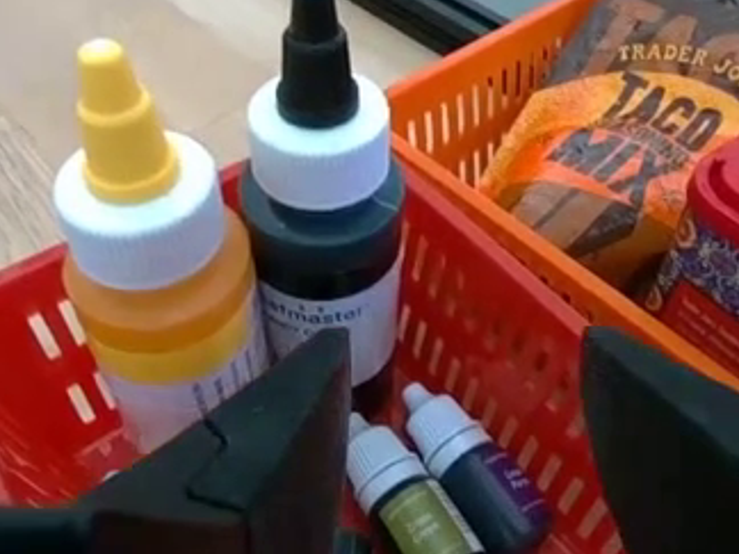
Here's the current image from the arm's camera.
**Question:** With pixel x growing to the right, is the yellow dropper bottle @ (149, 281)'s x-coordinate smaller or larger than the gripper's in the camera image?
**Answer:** smaller

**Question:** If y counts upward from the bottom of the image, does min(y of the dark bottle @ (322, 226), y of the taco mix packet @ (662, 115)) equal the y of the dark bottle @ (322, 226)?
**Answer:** yes

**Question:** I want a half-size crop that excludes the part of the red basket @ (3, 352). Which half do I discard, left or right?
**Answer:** left

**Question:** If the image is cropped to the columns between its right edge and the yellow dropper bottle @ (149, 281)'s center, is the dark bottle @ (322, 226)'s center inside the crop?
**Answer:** yes

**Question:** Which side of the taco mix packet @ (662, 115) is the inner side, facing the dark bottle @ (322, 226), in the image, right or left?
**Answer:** left

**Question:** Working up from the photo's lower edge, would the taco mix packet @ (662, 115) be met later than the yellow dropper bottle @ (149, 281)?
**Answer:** yes

